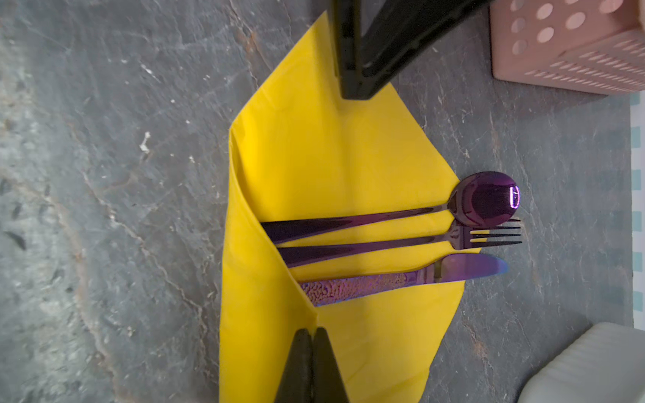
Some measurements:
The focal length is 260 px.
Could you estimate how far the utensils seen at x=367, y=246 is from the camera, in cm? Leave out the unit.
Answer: 15.8
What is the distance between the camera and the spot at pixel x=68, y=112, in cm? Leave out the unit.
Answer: 9.1
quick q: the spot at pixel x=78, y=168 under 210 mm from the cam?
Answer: Yep
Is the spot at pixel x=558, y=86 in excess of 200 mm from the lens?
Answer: Yep
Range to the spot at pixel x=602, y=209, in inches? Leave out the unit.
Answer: 13.4
